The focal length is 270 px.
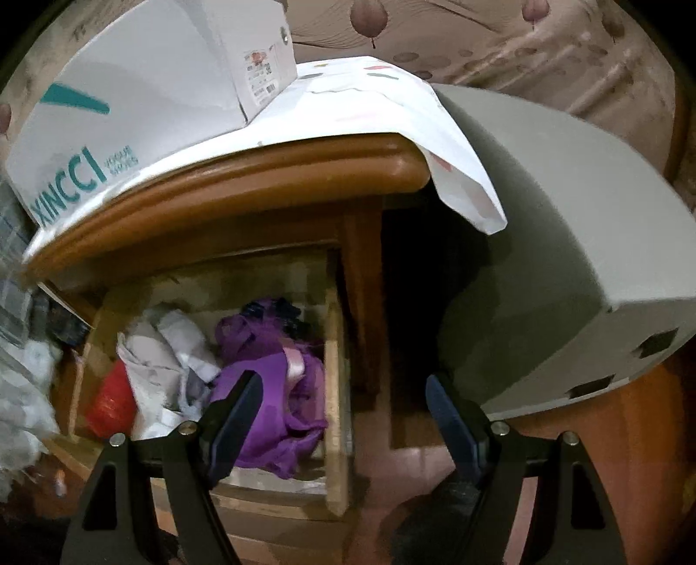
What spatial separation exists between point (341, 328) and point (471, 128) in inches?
8.63

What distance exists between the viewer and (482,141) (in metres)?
0.172

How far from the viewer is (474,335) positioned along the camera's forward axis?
0.248 m

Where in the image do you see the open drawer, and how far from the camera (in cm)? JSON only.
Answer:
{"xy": [333, 391], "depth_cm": 19.1}

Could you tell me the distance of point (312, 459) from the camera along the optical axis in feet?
0.715

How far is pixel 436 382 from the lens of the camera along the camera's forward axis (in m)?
0.096

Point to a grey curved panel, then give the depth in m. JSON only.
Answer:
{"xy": [566, 244], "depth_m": 0.101}

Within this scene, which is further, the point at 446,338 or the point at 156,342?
the point at 446,338

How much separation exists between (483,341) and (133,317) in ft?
1.618

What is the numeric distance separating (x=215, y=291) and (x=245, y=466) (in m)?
0.250

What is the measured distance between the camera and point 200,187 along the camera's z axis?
0.345ft

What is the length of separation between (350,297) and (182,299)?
274mm

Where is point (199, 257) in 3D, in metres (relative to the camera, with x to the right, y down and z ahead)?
(-0.110, -0.033, 0.182)

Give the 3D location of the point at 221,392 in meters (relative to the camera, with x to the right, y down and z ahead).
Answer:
(-0.110, 0.084, 0.215)

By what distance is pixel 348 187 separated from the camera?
10.5cm

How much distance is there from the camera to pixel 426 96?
17.7cm

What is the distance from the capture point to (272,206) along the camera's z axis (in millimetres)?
111

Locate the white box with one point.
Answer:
(131,100)

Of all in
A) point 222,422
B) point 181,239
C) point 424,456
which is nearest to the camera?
point 222,422

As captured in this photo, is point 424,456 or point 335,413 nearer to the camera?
point 335,413
